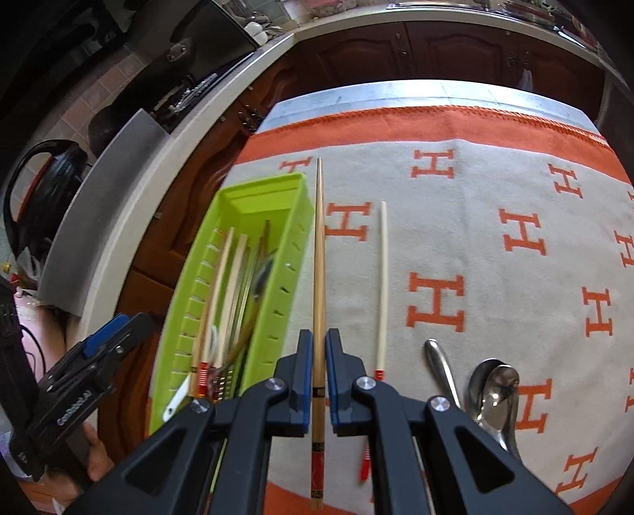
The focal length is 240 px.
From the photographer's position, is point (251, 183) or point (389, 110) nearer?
point (251, 183)

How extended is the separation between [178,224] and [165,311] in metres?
0.151

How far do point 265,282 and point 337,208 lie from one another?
4.08 inches

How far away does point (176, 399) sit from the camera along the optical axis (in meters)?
0.194

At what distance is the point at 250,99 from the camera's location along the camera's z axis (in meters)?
0.442

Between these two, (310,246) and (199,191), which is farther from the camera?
(199,191)

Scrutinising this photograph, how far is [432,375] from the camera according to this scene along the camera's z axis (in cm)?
15.1

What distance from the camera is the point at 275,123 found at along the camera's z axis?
1.245 ft

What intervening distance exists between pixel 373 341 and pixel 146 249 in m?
0.348

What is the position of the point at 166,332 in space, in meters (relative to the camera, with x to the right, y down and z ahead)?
(-0.151, 0.059, 0.203)

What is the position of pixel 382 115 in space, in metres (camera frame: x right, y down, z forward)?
(0.091, -0.220, 0.278)

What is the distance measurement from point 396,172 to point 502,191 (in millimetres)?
115

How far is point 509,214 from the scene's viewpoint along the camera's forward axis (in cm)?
16.8

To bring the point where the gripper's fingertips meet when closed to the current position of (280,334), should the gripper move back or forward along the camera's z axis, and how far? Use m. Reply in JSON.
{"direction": "forward", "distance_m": 0.069}

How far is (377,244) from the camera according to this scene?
20.8cm

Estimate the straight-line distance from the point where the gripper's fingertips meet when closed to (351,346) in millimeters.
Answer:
62

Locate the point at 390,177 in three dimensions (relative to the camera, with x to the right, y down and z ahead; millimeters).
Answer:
(76, -100, 232)

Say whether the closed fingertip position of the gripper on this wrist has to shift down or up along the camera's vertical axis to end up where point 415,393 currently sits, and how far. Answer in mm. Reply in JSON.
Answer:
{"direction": "down", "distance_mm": 51}

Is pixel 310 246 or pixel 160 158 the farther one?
pixel 160 158

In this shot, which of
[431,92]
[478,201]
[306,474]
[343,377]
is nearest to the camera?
[343,377]

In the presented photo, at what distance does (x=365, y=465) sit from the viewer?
136 millimetres

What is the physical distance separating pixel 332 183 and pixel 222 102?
0.324 m

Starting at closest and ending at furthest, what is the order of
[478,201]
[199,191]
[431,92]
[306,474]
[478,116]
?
[306,474] → [478,201] → [478,116] → [431,92] → [199,191]

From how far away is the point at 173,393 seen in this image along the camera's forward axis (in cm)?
19.9

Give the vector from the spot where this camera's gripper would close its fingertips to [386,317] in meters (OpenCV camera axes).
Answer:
(0.052, -0.002, 0.052)

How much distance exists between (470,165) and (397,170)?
0.269 feet

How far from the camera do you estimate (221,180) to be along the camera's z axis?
0.435m
